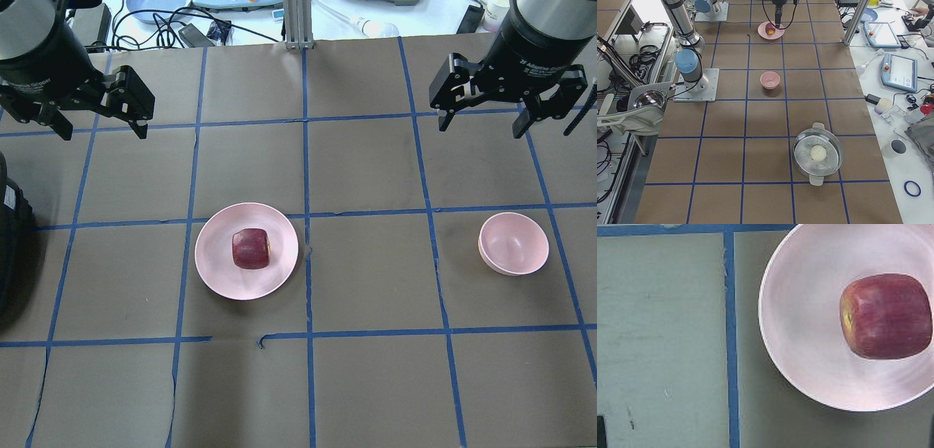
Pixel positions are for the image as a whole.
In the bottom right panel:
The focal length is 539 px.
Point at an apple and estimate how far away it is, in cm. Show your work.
Pixel: (888, 316)
Opposite edges: (840, 316), (930, 316)
Apparent span = 930 - 840 = 90 px
Physical span ≈ 7.5 cm
Distance = focal length · physical span / apparent span = 539 · 7.5 / 90 = 44.9 cm
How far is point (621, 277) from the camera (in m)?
0.51
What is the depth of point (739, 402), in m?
0.53
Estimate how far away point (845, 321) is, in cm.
47.3
